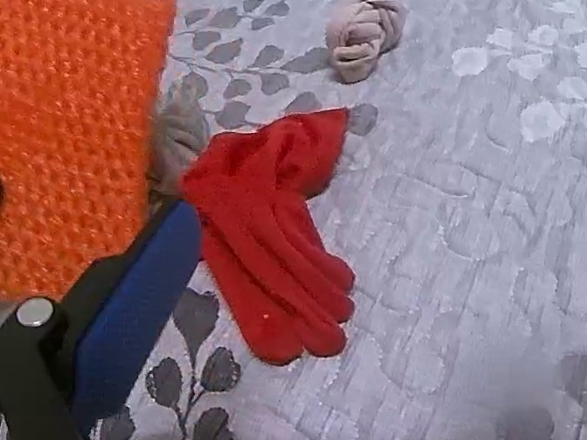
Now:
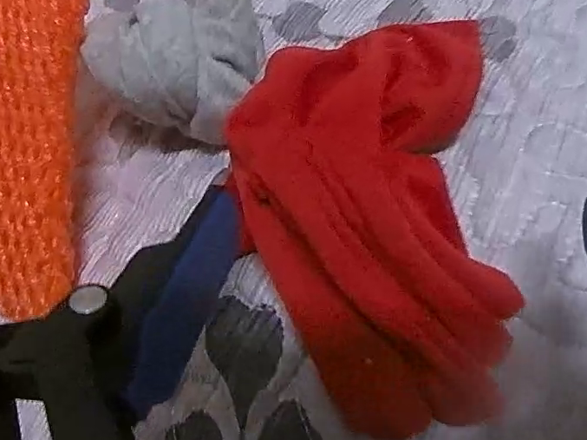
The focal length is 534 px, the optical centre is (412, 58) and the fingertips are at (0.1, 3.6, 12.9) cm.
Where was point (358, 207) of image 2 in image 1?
[256, 223]
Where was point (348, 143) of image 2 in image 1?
[255, 191]
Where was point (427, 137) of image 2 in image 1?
[306, 186]
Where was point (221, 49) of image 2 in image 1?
[178, 135]
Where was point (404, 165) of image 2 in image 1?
[288, 202]
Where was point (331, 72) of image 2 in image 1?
[248, 147]
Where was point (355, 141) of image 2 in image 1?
[260, 189]
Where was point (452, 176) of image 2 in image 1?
[322, 209]
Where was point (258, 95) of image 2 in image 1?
[201, 164]
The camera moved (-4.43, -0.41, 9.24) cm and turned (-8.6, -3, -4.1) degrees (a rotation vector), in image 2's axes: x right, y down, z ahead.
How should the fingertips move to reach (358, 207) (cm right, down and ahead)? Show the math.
Same point in image 1: (256, 223)
Lens distortion: too large to triangulate
Depth by eye ≈ 12.3 cm
Right of the camera = (x − centre x) × depth / focal length = (358 − 412) × 12.3 / 534 = -1.2 cm
Down from the camera = (y − centre y) × depth / focal length = (207 − 58) × 12.3 / 534 = 3.4 cm
Offset = (right, down, depth) − fingertips = (-1.2, 3.4, 12.3) − (0.1, 3.6, 12.9) = (-1.3, -0.2, -0.6) cm
Would the fingertips close on that exact spot? yes
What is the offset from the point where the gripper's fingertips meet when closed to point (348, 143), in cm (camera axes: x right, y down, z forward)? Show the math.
Same point in image 1: (255, 191)
Lens distortion: too large to triangulate
Depth by eye ≈ 14.0 cm
Right of the camera = (x − centre x) × depth / focal length = (348 − 412) × 14.0 / 534 = -1.7 cm
Down from the camera = (y − centre y) × depth / focal length = (143 − 58) × 14.0 / 534 = 2.2 cm
Offset = (right, down, depth) − fingertips = (-1.7, 2.2, 14.0) − (0.1, 3.6, 12.9) = (-1.8, -1.4, 1.1) cm
Would the fingertips close on that exact spot? maybe
